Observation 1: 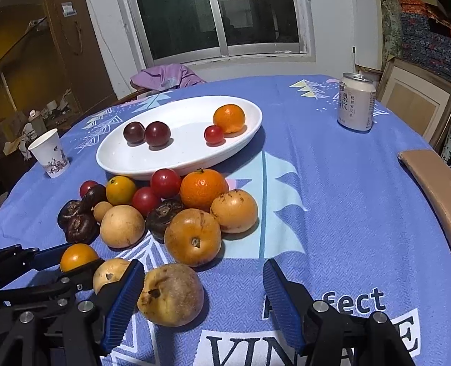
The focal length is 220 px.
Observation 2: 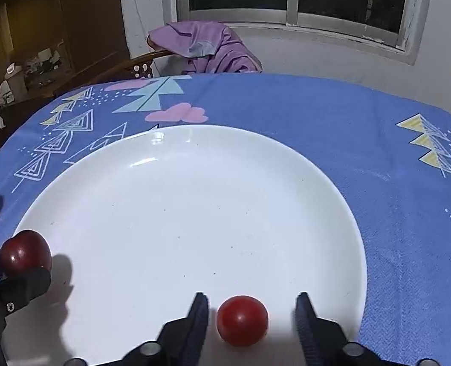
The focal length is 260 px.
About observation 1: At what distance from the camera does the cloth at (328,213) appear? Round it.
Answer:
19 cm
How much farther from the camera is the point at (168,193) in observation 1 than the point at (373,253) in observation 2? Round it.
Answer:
4 cm
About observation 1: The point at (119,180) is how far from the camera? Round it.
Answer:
22 cm
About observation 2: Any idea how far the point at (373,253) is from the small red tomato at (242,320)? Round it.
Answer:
12 cm
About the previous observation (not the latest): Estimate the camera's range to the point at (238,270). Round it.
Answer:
16 cm
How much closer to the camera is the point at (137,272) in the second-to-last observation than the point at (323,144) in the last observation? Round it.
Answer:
17 cm
